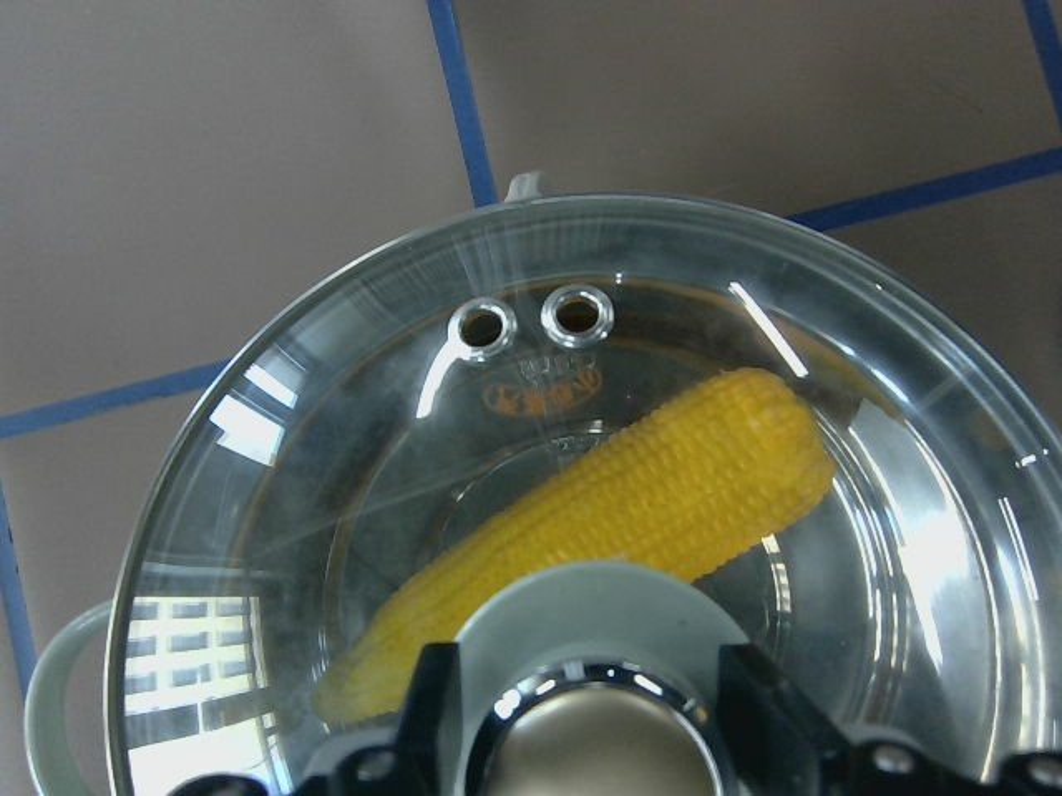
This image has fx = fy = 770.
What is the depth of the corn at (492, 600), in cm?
23.1
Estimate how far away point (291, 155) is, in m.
0.337
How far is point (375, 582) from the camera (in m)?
0.251
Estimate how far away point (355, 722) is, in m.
0.236
